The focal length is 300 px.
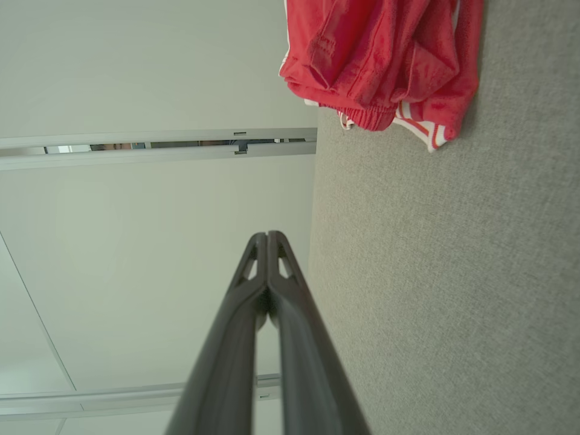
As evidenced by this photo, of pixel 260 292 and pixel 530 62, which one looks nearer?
pixel 260 292

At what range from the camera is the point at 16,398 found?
3.506 ft

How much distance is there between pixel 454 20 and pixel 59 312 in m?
1.30

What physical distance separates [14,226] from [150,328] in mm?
562

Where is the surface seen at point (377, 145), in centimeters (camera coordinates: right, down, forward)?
(7.8, -6.5, 27.8)

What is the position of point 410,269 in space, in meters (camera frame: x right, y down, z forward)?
(0.092, 0.040, 0.242)

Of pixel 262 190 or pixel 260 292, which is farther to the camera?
pixel 262 190

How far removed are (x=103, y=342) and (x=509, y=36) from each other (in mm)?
1348

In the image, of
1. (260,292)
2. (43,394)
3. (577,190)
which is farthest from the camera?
(43,394)

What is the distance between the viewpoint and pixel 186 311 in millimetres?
1052

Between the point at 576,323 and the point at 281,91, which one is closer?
the point at 576,323

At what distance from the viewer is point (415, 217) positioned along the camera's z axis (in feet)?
0.76

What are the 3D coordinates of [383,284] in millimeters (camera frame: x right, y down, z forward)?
(85, 61, 283)

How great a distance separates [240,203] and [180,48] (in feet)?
1.46

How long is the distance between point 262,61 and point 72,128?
54.2 cm

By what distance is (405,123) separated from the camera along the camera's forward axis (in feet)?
0.76

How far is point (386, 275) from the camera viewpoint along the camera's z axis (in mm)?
275

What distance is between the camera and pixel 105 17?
64.9cm

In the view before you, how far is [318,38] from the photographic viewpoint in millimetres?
171

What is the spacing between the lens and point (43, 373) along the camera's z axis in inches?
41.38

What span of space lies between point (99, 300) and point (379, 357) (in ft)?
3.34

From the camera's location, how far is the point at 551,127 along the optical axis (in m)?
0.14

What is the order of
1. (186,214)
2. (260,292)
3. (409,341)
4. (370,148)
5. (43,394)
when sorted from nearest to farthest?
(260,292)
(409,341)
(370,148)
(186,214)
(43,394)
